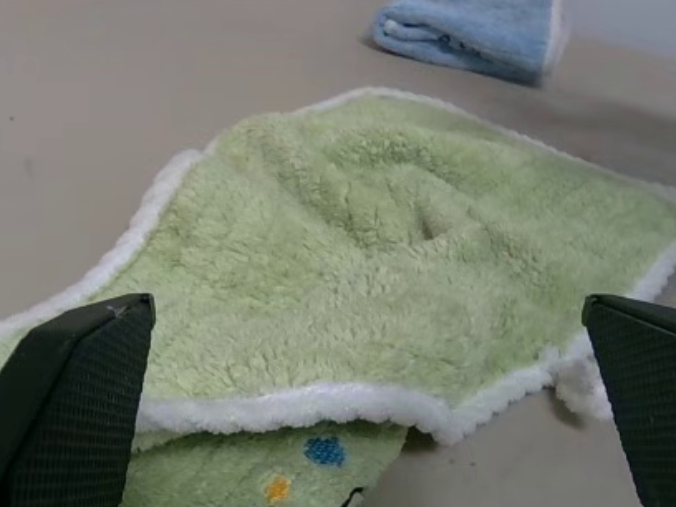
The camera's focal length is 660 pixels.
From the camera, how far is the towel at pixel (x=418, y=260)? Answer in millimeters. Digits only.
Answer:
218
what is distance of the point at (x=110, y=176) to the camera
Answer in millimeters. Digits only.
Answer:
264
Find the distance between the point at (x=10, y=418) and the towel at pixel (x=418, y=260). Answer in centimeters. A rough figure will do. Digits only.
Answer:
17
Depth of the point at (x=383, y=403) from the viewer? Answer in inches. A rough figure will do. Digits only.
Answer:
6
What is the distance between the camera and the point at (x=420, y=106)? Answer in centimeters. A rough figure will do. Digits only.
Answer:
36
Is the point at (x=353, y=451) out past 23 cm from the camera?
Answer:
No
